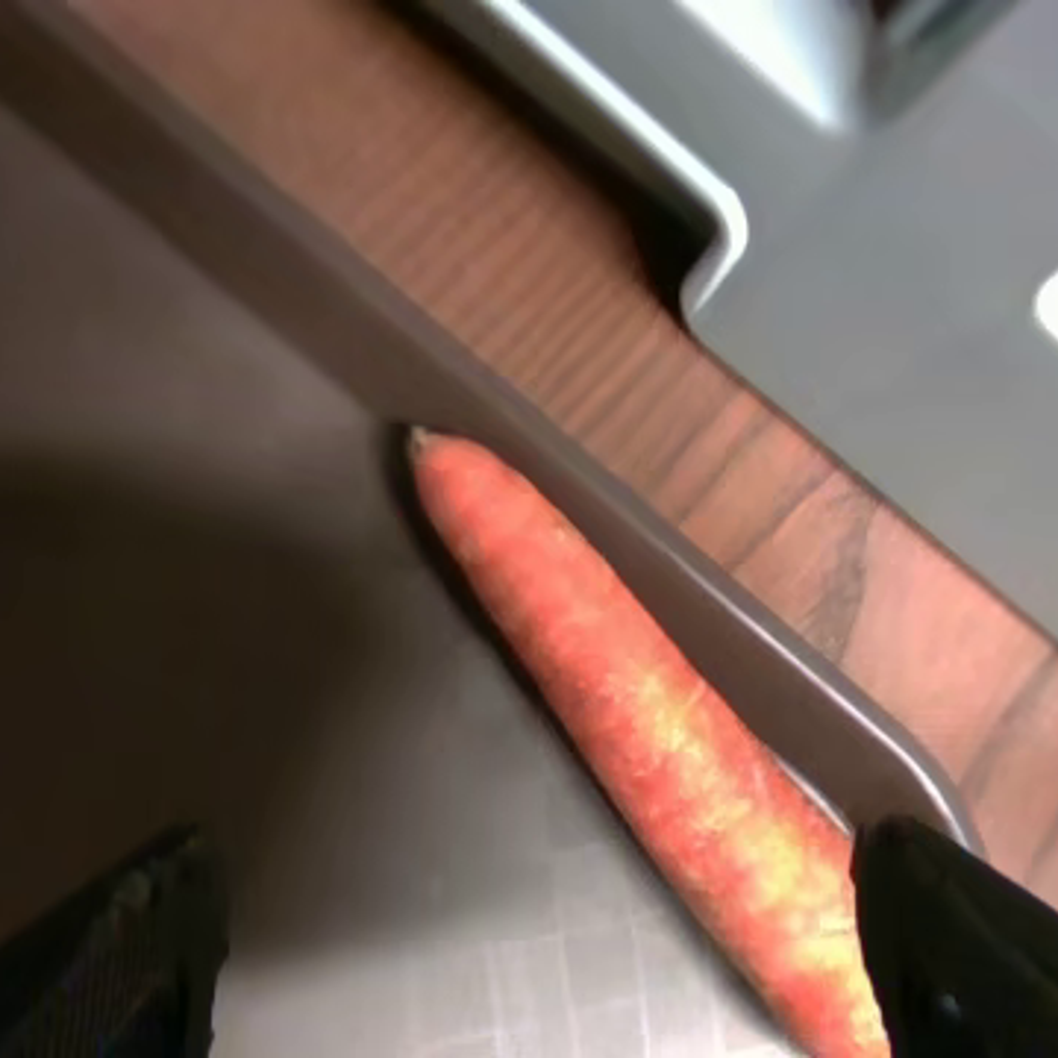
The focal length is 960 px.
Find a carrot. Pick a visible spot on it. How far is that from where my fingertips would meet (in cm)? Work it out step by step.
Where the fingertips would meet: at (533, 868), depth ≈ 9.5 cm
Carrot: at (745, 841), depth ≈ 14.3 cm
Ahead = object depth − fingertip depth = 14.3 − 9.5 = 4.8 cm
Right of the fingertips ≈ 3.1 cm
Down from the fingertips ≈ 1.3 cm
Distance = √(ahead² + right² + down²) = √(4.8² + 3.1² + 1.3²) = 5.9 cm
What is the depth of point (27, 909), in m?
0.14
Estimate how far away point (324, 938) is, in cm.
14.7
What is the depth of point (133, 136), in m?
0.15
